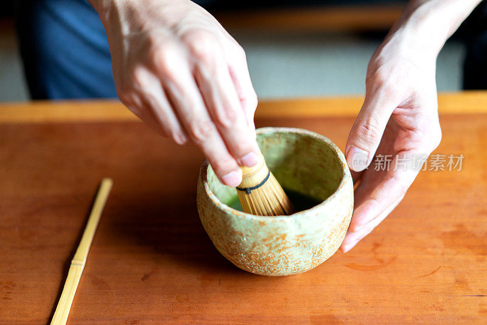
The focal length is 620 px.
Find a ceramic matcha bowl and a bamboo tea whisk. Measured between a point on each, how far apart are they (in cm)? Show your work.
Ceramic matcha bowl: pixel (293, 230), depth: about 45.5 cm
Bamboo tea whisk: pixel (262, 192), depth: about 49.5 cm
Offset across the image: about 3.3 cm
Depth offset = 49.5 - 45.5 = 4.0 cm
Distance = sqrt(offset across the image^2 + depth offset^2) = sqrt(3.3^2 + 4.0^2) = 5.2 cm
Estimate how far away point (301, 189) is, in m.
0.576
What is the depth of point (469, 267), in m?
0.518
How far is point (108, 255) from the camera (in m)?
0.550
